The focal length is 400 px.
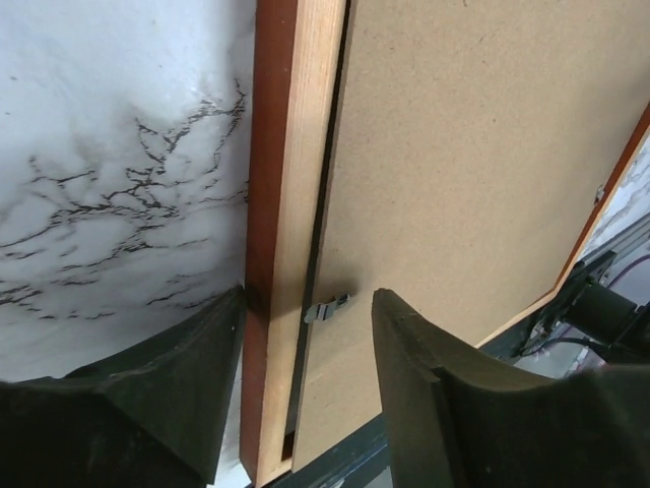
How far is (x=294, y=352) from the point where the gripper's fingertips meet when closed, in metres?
0.024

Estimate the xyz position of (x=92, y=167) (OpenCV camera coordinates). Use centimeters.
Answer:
(-5.9, -2.0, 9.8)

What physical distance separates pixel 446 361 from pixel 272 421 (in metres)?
0.116

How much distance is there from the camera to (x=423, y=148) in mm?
152

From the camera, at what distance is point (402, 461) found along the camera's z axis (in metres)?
0.100

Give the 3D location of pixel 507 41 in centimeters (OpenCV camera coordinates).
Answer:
(7.0, -8.1, 15.3)

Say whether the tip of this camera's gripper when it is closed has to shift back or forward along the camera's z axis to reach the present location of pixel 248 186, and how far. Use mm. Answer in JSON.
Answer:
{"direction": "back", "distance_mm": 20}

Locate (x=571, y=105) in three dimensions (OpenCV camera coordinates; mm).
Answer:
(136, -80, 220)

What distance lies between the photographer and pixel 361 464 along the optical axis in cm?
34.4

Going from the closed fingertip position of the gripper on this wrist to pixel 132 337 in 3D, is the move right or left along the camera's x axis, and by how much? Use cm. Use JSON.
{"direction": "left", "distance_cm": 5.9}

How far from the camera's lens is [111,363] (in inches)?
3.19

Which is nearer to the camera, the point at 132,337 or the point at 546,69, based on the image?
the point at 132,337

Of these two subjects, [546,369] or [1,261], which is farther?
[546,369]

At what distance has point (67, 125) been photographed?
0.091 meters

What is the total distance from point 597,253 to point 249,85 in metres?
0.545

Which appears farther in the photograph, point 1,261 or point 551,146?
point 551,146

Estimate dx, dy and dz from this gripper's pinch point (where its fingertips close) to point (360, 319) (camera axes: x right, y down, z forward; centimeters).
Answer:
(2.1, 1.4, 3.4)

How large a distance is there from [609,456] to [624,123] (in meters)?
0.348

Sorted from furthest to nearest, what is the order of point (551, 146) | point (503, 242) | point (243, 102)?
point (503, 242) > point (551, 146) > point (243, 102)

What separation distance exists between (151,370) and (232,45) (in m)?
0.082

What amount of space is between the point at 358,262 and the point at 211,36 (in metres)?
0.094

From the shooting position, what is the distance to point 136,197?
0.358 ft

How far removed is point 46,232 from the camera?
99 millimetres

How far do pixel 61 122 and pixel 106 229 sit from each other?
30mm

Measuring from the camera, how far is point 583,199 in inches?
12.77

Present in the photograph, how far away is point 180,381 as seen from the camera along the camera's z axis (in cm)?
8.5

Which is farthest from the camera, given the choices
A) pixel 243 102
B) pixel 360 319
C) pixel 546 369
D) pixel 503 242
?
pixel 546 369
